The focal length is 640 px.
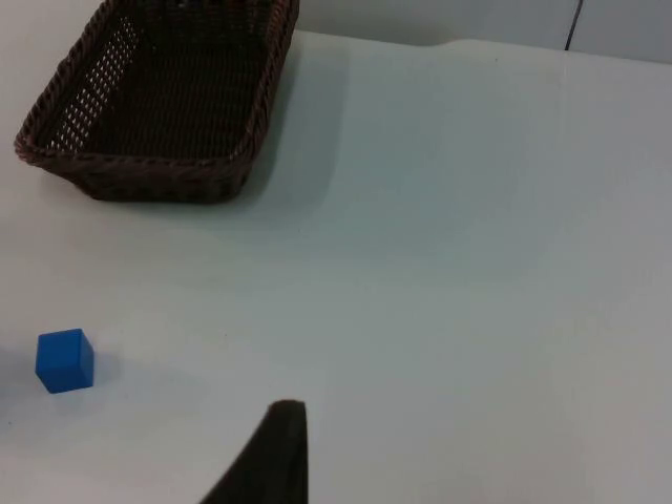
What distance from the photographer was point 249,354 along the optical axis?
45.8 cm

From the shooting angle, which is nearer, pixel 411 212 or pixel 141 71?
pixel 411 212

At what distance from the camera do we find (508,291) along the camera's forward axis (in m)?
0.498

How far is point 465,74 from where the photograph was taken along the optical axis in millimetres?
686

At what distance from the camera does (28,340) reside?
46.3cm

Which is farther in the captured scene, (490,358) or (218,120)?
(218,120)

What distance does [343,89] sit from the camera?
0.664 metres

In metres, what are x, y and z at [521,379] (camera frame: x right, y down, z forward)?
(0.130, 0.076, 0.447)

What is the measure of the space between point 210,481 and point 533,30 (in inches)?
22.92

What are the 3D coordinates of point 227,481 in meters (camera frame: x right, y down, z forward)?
(-0.014, 0.028, 0.087)

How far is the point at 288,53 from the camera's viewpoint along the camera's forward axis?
2.315 feet

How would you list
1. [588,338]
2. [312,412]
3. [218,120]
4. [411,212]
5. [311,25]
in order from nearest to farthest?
[312,412], [588,338], [411,212], [218,120], [311,25]

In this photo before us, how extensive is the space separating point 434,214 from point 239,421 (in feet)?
0.801

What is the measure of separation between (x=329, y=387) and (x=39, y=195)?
0.313m

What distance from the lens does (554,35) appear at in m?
0.708

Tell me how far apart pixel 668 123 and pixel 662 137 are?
0.025m

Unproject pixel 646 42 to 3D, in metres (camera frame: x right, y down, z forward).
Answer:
(0.335, -0.245, 0.694)

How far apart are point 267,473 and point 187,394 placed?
36.5 centimetres

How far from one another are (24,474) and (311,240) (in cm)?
26.3

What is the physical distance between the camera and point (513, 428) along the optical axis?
424mm

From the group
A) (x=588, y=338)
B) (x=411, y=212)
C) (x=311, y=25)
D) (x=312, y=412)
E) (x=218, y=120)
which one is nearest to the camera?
(x=312, y=412)

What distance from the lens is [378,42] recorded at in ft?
2.376

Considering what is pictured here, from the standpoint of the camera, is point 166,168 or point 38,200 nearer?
point 166,168
